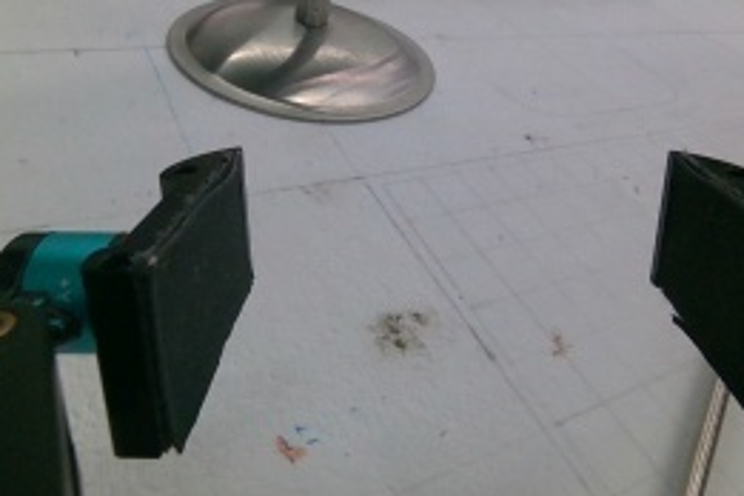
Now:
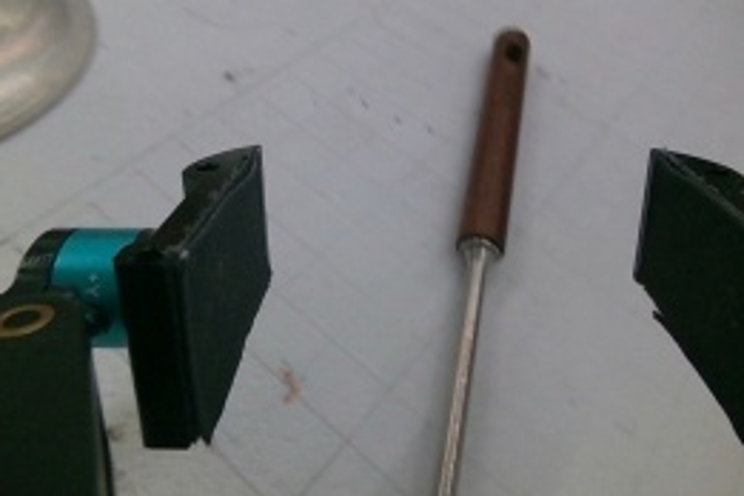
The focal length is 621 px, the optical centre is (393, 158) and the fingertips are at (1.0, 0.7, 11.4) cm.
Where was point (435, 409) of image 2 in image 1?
[683, 407]
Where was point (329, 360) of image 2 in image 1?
[592, 342]
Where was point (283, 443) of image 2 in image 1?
[549, 381]
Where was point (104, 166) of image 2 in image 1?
[431, 160]
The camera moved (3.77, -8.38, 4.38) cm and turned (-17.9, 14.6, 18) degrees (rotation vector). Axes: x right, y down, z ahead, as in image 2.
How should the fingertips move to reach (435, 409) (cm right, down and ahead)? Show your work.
Match in image 1: (683, 407)
Lens distortion: small
With the camera's turn undone = (683, 407) rotated by (17.9, -14.6, -18) degrees = (524, 128)
Shift in y = 128 - 409 = -281 px
Pixels from centre = 128 - 158 = -30 px
Depth = (focal length × move down - pixels from centre × move ahead) / shift = (621 × (-8.38) - (-30) × 4.38) / (-281) = (-5203.98 - (-131.4)) / (-281) = -5072.58 / (-281) = 18.1 cm
Right of the camera = (x - centre x) × depth / focal length = (435 - 393) × 18.1 / 621 = 1.2 cm
Down from the camera = (y - centre y) × depth / focal length = (409 - 158) × 18.1 / 621 = 7.3 cm
From the fingertips = (right, down, depth) - fingertips = (1.2, 7.3, 18.1) - (1.0, 0.7, 11.4) = (0.2, 6.6, 6.7) cm
Between the fingers? no
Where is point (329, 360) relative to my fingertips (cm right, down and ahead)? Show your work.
Match in image 1: (592, 342)
Lens distortion: small
With the camera's turn undone = (592, 342) rotated by (17.9, -14.6, -18) degrees = (439, 100)
Shift in y = 100 - 360 = -260 px
Pixels from centre = 100 - 158 = -58 px
Depth = (focal length × move down - pixels from centre × move ahead) / shift = (621 × (-8.38) - (-58) × 4.38) / (-260) = (-5203.98 - (-254.04)) / (-260) = -4949.94 / (-260) = 19.0 cm
Right of the camera = (x - centre x) × depth / focal length = (329 - 393) × 19.0 / 621 = -2.0 cm
Down from the camera = (y - centre y) × depth / focal length = (360 - 158) × 19.0 / 621 = 6.2 cm
From the fingertips = (right, down, depth) - fingertips = (-2.0, 6.2, 19.0) - (1.0, 0.7, 11.4) = (-3.0, 5.5, 7.6) cm
Between the fingers? no
